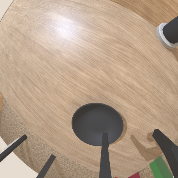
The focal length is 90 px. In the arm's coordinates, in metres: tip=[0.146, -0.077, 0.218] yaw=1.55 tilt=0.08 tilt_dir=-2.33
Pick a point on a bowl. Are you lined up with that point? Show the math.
Bowl: pixel (97, 123)
Where the gripper would land: (120, 105)
Offset right in the picture ~ -0.064 m
Offset up in the picture ~ -0.061 m
Picture right, in the arm's axes = (cos(yaw), sin(yaw)) = (cos(1.55), sin(1.55)) = (0.021, 1.000)
Picture up, in the arm's axes = (-sin(yaw), cos(yaw)) = (-1.000, 0.021)
Move = offset right * picture right + offset up * picture up = -0.064 * (0.021, 1.000) + (-0.061) * (-1.000, 0.021) = (0.060, -0.065) m
New position = tip + move = (0.146, -0.077) + (0.060, -0.065) = (0.206, -0.142) m
Distance to move = sqrt(0.060**2 + (-0.065)**2) = 0.088 m
Lined up (within 0.02 m)? 0.088 >= 0.02, so no
